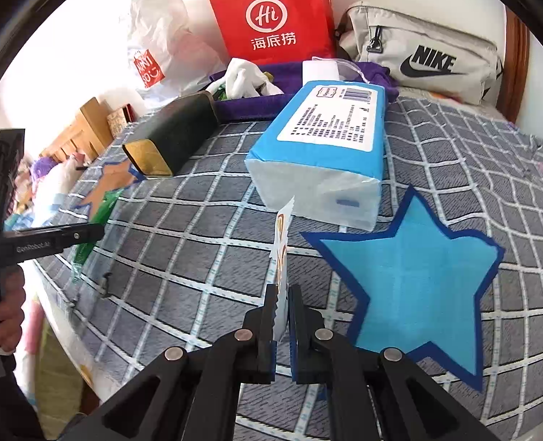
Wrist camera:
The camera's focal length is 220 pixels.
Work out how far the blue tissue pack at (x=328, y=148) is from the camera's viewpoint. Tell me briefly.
It's about 12.9 cm away.
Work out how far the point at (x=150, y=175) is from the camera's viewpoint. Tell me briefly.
It's about 27.1 cm away.
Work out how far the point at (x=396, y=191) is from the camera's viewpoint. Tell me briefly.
It's about 16.7 cm away.
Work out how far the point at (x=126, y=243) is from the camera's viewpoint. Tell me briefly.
It's about 19.9 cm away.
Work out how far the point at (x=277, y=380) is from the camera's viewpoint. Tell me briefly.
It's about 10.3 cm away.
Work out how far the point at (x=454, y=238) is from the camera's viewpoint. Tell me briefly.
It's about 12.3 cm away.
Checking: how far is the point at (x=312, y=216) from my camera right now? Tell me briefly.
Looks like 16.4 cm.
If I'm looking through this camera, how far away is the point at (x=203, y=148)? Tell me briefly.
It's 27.6 cm away.
